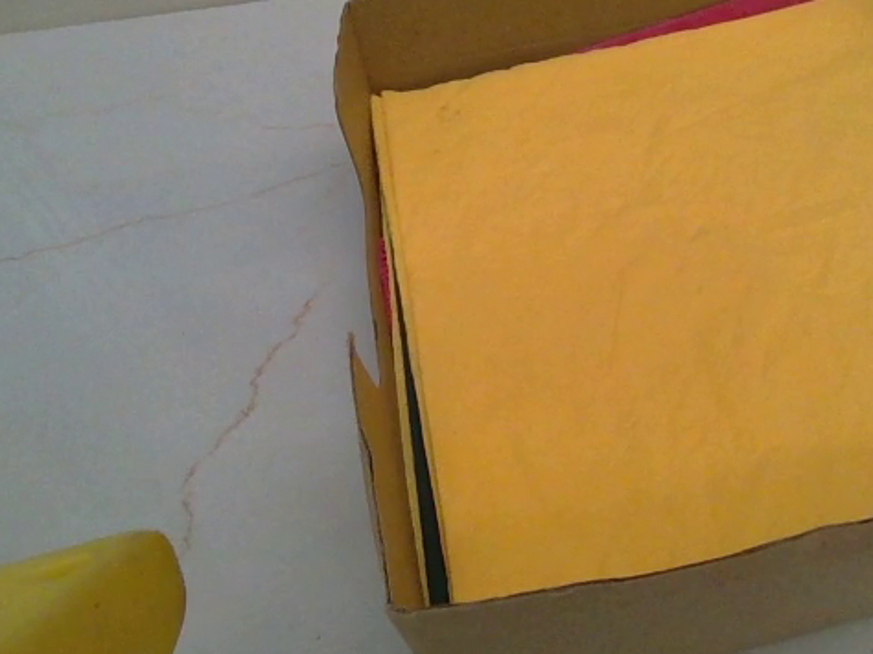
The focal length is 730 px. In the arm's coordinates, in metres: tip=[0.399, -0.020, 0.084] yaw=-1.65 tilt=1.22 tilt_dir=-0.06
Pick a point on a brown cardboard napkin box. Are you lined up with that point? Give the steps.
Brown cardboard napkin box: pixel (533, 647)
Going straight down, the gripper lands at: (549, 623)
Gap right in the picture ≈ -0.003 m
Gap up in the picture ≈ 0.001 m
Picture right, in the arm's axes = (cos(yaw), sin(yaw)) = (cos(-1.65), sin(-1.65)) = (-0.079, -0.997)
Picture up, in the arm's axes = (-sin(yaw), cos(yaw)) = (0.997, -0.079)
Move = gap right × picture right + gap up × picture up = -0.003 × (-0.079, -0.997) + 0.001 × (0.997, -0.079) = (0.001, 0.003) m
Goal = tip + move = (0.399, -0.020) + (0.001, 0.003) = (0.400, -0.017) m
Length of the move = √(0.001² + 0.003²) = 0.003 m
Lined up (within 0.02 m)? 0.003 < 0.02, so yes
